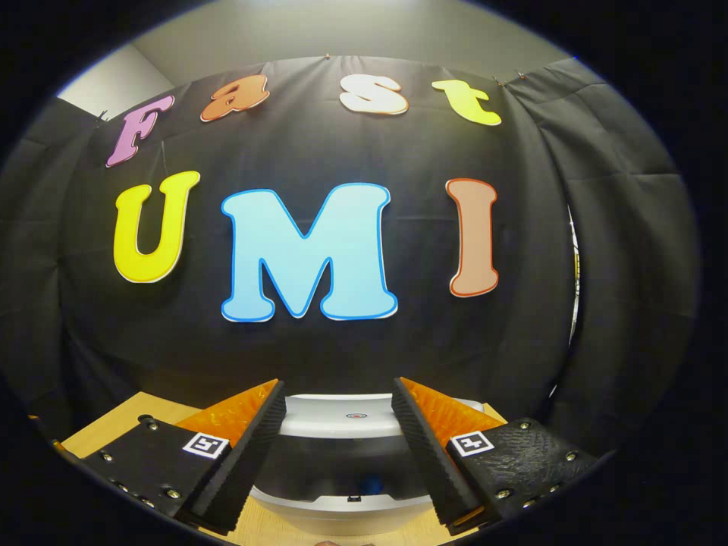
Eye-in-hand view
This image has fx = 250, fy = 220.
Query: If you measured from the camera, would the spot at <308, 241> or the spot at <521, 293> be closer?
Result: The spot at <308, 241>.
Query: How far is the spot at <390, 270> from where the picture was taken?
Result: 460 millimeters.
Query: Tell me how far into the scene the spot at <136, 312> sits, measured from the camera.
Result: 400 millimeters.
